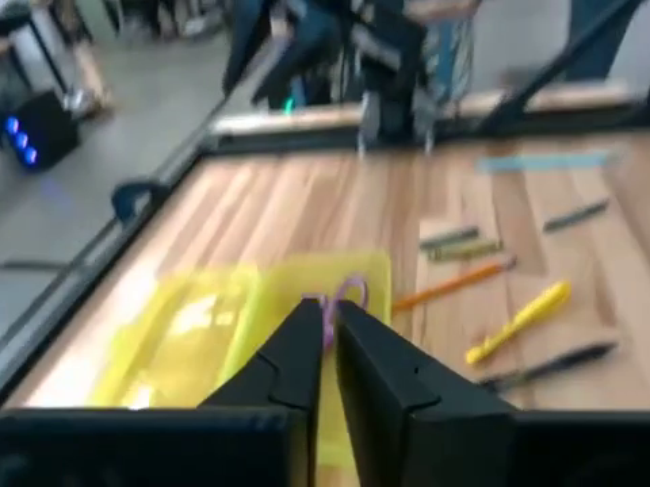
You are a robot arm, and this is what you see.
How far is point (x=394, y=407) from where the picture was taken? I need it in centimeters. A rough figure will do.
6 centimeters.

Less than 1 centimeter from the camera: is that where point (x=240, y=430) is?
No.

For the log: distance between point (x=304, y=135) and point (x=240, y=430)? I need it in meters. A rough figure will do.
0.80 meters.

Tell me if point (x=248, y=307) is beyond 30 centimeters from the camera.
Yes.

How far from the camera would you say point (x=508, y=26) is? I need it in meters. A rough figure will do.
3.13 meters.

